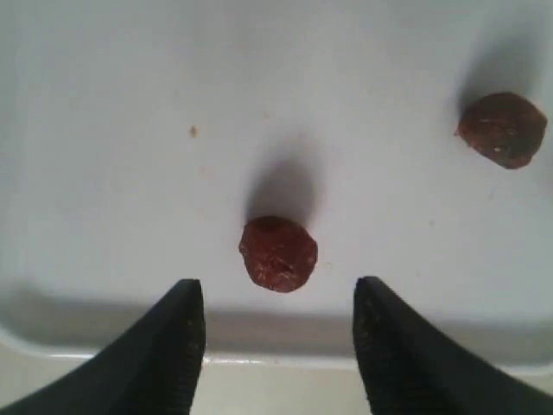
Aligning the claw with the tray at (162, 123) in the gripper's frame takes 4.1 cm to the left and 4.3 cm up.
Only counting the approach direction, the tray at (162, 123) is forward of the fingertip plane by 4.8 cm.
